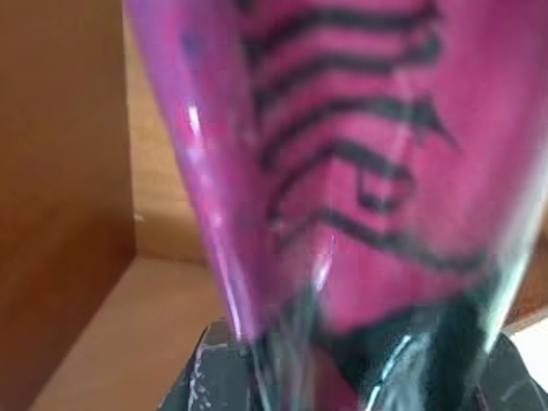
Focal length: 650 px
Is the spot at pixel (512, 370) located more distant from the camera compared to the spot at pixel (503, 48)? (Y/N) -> Y
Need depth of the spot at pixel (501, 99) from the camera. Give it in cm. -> Roughly 5 cm
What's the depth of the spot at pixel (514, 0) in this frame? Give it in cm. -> Roughly 5 cm
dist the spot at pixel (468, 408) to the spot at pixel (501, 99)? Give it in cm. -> Roughly 3 cm
